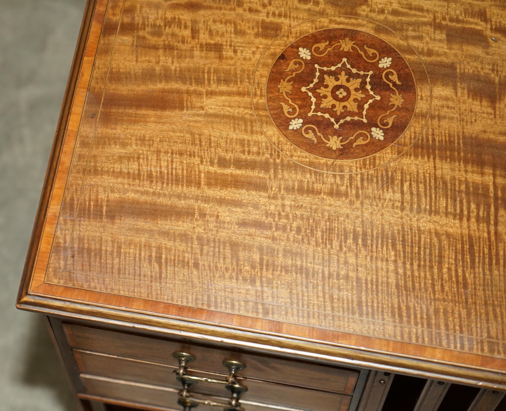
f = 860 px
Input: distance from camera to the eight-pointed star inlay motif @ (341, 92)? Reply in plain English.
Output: Looking through the camera, the eight-pointed star inlay motif @ (341, 92) is about 0.77 metres away.
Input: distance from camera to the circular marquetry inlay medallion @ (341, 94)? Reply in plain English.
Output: Looking through the camera, the circular marquetry inlay medallion @ (341, 94) is about 0.77 metres away.
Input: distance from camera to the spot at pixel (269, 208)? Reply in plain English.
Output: Looking through the camera, the spot at pixel (269, 208) is about 0.72 metres away.
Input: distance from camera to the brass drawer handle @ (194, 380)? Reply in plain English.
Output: Looking through the camera, the brass drawer handle @ (194, 380) is about 0.77 metres away.
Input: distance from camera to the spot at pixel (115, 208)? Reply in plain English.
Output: Looking through the camera, the spot at pixel (115, 208) is about 0.73 metres away.
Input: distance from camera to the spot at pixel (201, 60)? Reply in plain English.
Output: Looking through the camera, the spot at pixel (201, 60) is about 0.79 metres away.
